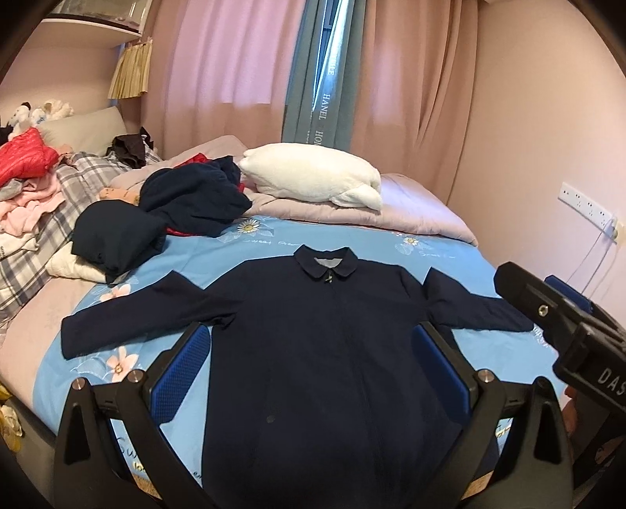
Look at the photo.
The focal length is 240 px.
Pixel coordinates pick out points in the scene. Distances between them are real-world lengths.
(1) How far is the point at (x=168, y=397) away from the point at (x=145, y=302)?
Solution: 18.4 inches
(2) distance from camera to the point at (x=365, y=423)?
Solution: 11.8 inches
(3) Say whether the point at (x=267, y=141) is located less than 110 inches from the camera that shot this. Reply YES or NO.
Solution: YES
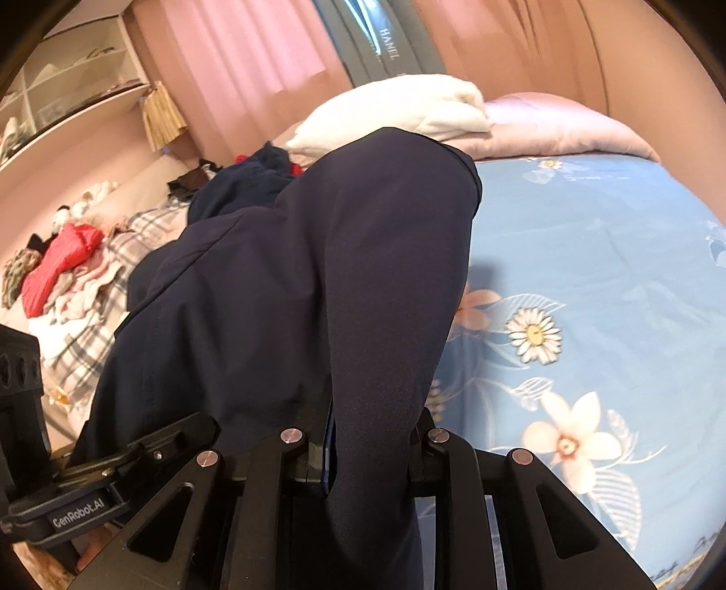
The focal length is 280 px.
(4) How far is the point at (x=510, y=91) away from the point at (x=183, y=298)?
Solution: 57.8 inches
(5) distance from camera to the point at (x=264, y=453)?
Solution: 2.7 inches
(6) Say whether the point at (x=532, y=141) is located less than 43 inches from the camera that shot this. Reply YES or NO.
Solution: YES
